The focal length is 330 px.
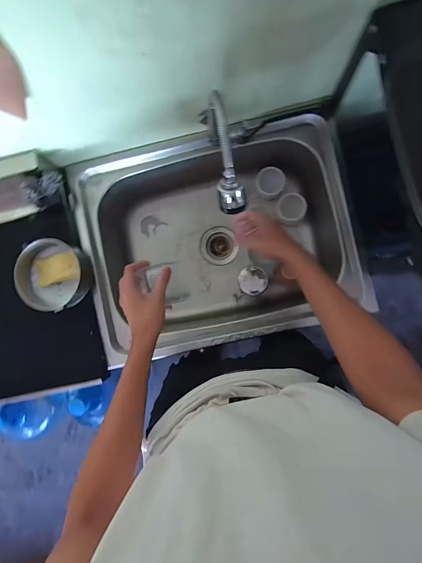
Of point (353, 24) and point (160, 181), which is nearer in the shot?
point (353, 24)

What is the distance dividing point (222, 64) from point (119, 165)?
1.118 ft

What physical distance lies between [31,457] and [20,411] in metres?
0.523

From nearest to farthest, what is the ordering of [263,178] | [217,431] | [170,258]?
1. [217,431]
2. [263,178]
3. [170,258]

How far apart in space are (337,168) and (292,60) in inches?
9.98

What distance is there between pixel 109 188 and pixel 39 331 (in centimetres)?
37.4

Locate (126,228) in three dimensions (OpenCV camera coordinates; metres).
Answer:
(-0.239, -0.149, 0.926)

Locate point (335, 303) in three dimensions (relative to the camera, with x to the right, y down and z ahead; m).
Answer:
(0.171, 0.030, 0.450)

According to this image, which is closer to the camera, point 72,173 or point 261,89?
point 261,89

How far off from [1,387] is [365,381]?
0.772 metres

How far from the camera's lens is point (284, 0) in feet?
1.528

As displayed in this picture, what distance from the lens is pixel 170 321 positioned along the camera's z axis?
3.016 feet

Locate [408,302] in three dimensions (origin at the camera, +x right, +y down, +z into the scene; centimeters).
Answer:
(88.1, 9.2, 146.4)

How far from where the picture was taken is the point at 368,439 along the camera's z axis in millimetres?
285

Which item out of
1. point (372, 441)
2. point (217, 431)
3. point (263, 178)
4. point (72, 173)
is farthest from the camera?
point (263, 178)

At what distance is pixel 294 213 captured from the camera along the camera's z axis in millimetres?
869

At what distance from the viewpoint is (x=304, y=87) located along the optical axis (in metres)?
0.667

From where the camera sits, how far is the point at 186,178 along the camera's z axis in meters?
0.918

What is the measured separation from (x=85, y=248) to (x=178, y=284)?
27.1 cm

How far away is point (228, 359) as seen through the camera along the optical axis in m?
0.772

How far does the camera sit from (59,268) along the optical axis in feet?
2.419

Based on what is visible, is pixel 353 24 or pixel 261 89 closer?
pixel 353 24

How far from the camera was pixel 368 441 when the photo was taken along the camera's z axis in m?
0.282
